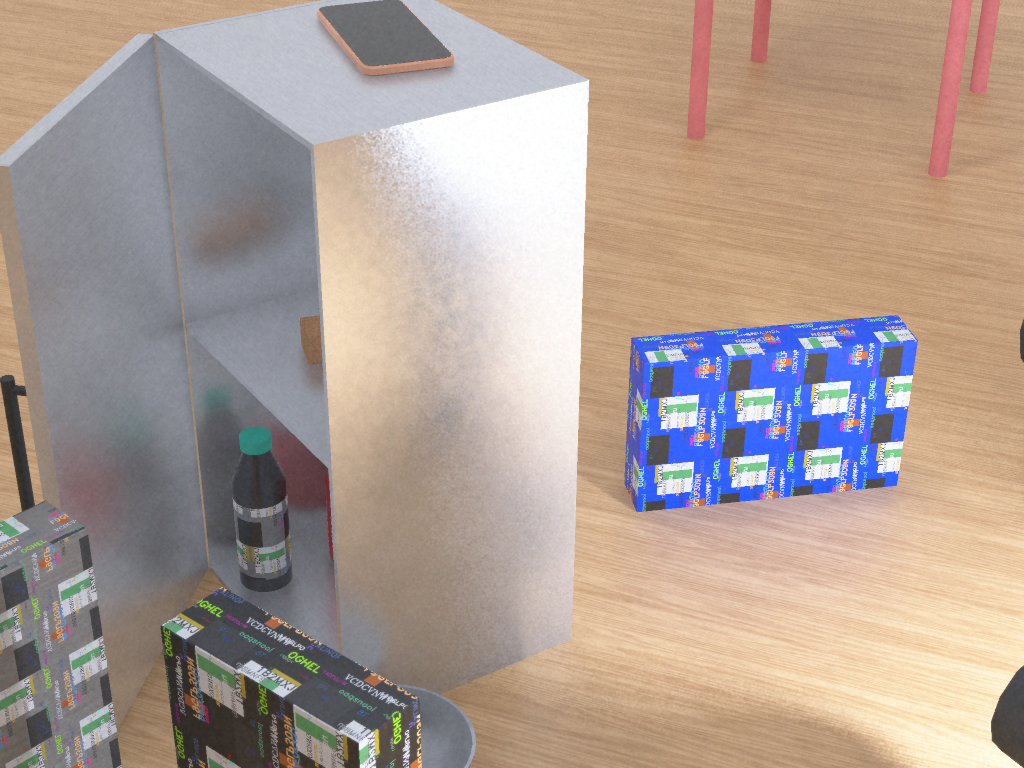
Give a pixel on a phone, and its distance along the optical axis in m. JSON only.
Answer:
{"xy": [384, 37], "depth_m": 1.414}

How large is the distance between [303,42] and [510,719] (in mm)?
618

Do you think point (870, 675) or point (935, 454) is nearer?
point (870, 675)

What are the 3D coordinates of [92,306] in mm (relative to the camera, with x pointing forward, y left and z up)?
(1372, 335, 62)

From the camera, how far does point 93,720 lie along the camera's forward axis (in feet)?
4.41

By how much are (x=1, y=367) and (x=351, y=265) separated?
0.92m

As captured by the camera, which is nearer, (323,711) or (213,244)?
(323,711)

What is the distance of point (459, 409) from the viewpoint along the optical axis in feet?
4.68

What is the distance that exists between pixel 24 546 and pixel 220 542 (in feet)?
1.56

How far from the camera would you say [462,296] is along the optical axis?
137.6 centimetres

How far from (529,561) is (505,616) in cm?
5.8

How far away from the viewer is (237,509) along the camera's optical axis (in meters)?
1.65

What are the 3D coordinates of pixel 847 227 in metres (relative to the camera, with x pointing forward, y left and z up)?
(2.430, -0.474, 0.221)

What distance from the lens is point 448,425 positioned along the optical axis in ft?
4.69

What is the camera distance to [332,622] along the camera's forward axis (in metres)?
1.65

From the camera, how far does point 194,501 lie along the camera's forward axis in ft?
5.45

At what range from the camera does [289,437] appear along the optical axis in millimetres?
1707

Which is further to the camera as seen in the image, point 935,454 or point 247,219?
point 935,454
